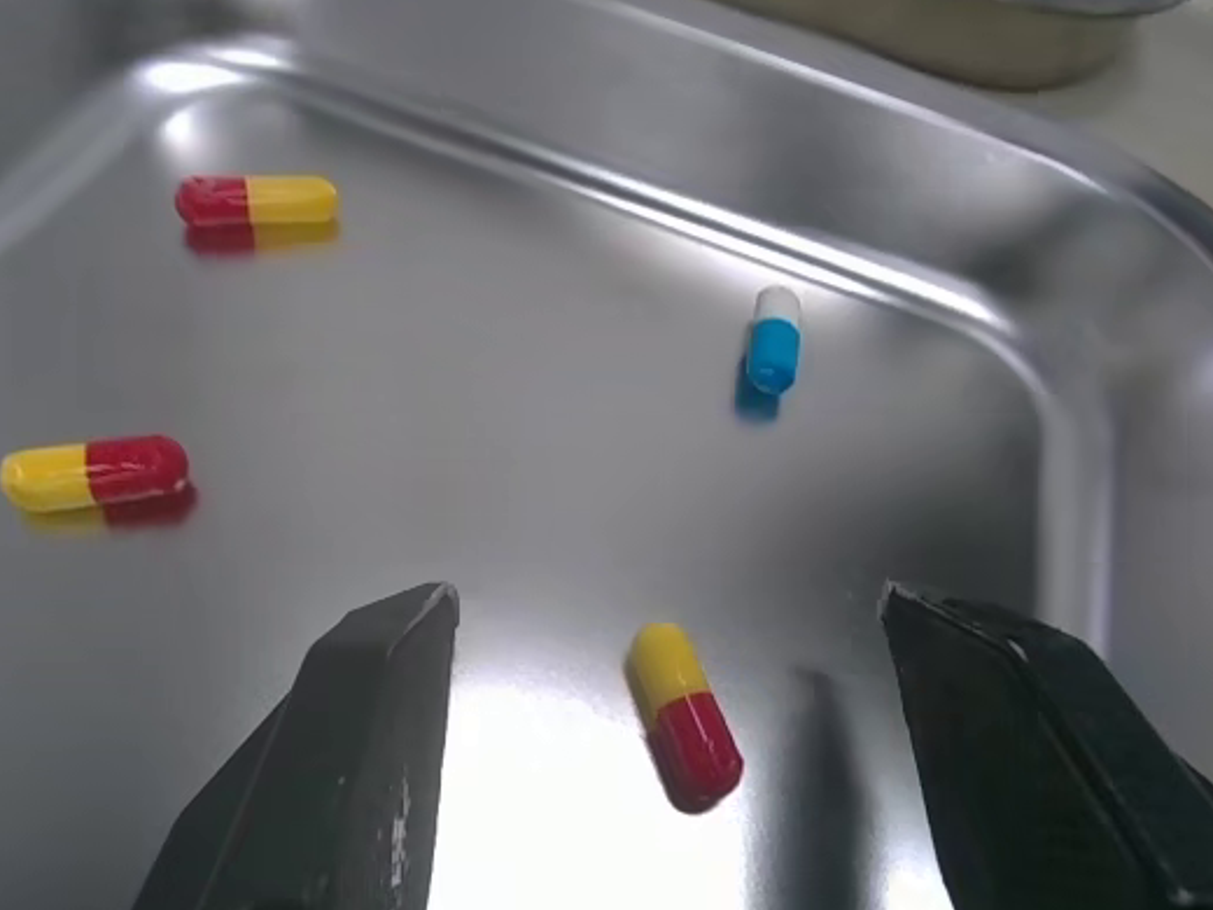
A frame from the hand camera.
Estimate the distance from the camera to the blue-white capsule @ [780, 313]. Give it in m. Return JSON.
=> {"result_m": 0.140}
What's the distance from my viewpoint to the red-yellow capsule @ [686, 724]? Give it in m. Return JSON.
=> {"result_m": 0.101}
longest dimension the red-yellow capsule @ [686, 724]
Give it in m. Return JSON.
=> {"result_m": 0.021}
